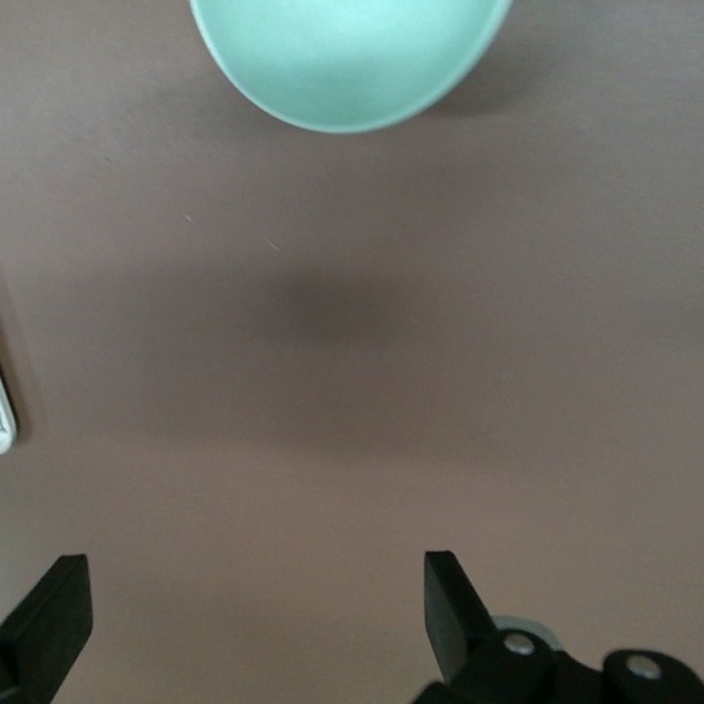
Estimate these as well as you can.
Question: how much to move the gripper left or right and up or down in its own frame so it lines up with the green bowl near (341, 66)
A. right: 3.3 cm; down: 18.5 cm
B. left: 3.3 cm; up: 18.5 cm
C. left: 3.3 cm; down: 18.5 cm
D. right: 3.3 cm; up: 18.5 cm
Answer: D

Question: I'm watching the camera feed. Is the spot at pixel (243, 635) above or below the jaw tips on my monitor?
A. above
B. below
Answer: B

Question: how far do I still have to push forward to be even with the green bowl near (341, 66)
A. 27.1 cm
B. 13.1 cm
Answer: B

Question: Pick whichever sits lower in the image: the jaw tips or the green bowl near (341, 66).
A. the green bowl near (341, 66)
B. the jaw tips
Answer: B

